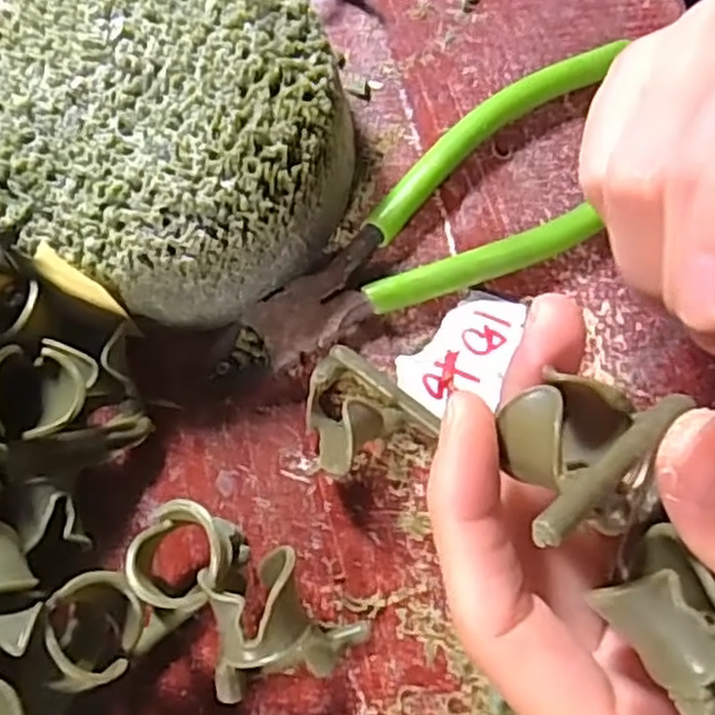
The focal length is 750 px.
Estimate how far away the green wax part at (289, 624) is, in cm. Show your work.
Opposite edges: (287, 546), (222, 702)
Real span ~ 4.1 cm
Span in the image = sqrt((287 - 222)**2 + (702 - 546)**2) = 169 px
Distance = focal length * real span / span in the image = 750 * 4.1 / 169 = 18.2 cm
